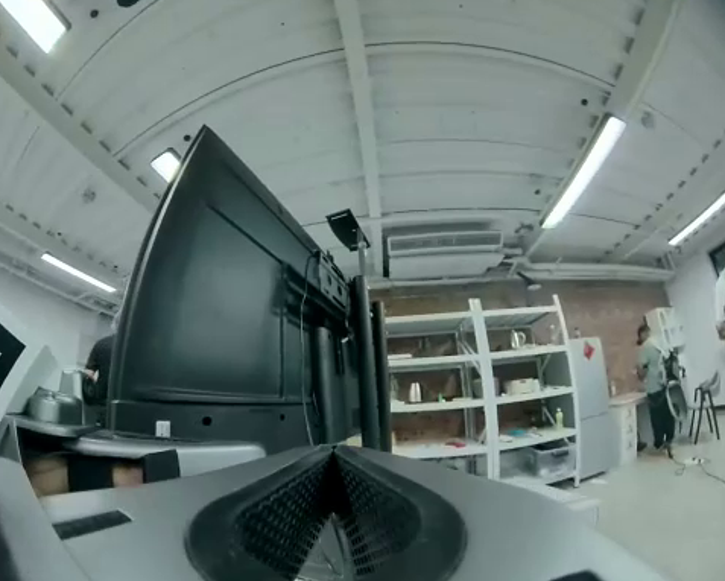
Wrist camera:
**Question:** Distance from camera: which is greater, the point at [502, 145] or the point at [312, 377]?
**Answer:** The point at [502, 145] is deeper.

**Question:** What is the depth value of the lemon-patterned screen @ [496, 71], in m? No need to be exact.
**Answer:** I can't tell, because I don't see any lemon-patterned screen.

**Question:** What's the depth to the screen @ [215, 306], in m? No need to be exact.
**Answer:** Somewhere near 0.3 metres.

